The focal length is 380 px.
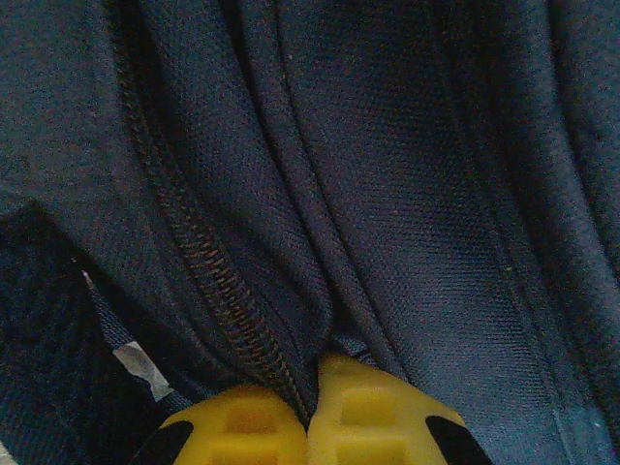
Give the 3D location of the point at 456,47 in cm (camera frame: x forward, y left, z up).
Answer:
(6.9, -2.7, 3.4)

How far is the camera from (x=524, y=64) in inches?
2.59

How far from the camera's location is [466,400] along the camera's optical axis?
97 millimetres

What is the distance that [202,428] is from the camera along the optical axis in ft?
0.204

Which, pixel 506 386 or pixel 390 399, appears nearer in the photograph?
pixel 390 399

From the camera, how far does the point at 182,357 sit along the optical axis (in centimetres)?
8.4

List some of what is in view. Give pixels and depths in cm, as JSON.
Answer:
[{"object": "dark toothed zipper", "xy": [193, 253], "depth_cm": 7.1}]

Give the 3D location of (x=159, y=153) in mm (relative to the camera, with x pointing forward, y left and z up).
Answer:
(67, 26, 14)

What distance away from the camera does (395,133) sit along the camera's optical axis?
7.3 centimetres

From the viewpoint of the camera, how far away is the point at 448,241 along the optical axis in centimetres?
8.2

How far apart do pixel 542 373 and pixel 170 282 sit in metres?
0.091

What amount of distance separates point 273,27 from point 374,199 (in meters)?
0.036

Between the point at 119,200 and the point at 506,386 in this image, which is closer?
the point at 119,200

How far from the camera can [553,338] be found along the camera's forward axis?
9.1 cm

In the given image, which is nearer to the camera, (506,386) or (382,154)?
(382,154)

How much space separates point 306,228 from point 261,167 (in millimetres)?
15

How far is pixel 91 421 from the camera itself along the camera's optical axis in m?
0.075
